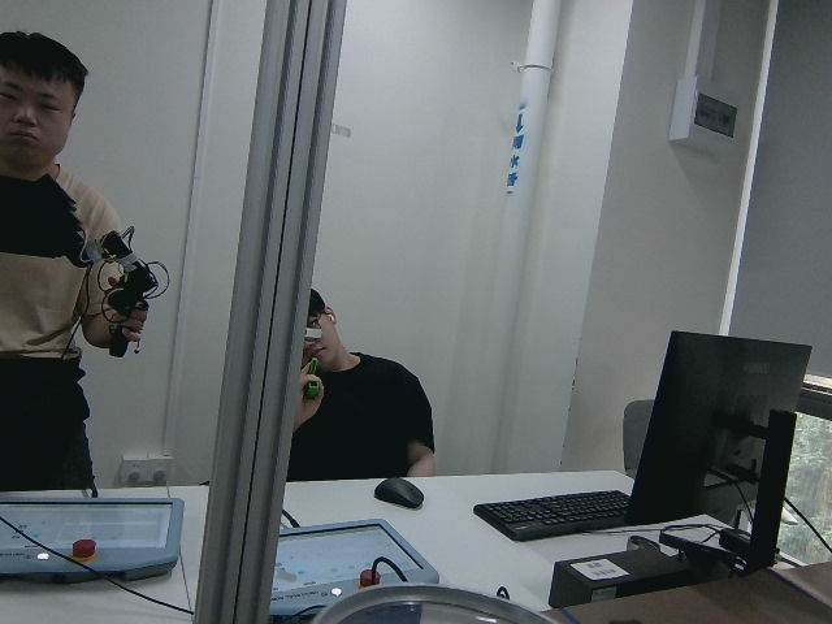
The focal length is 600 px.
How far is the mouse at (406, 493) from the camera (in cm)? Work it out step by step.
Real size ≈ 9.8 cm
Edge pixels: (377, 485), (422, 498)
Apparent size = √((422 − 377)² + (498 − 485)²) = 47 px
Distance = focal length × real size ÷ apparent size = 600 × 9.8 ÷ 47 = 125.1 cm
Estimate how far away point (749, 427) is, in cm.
107.8
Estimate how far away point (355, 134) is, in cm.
253.9
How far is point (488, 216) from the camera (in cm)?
282.4
